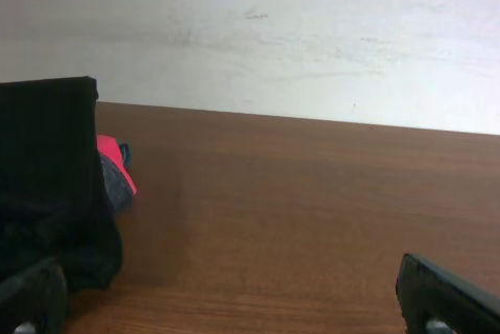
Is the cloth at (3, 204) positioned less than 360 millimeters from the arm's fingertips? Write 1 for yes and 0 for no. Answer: 1
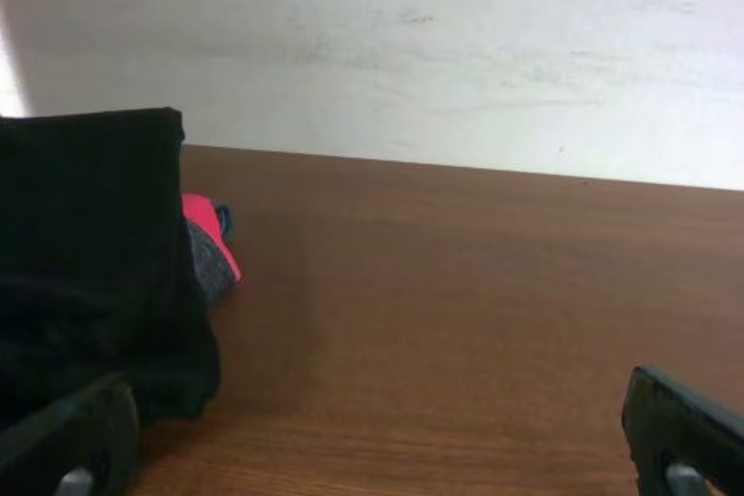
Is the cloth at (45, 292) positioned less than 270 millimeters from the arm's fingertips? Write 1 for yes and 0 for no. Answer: 1
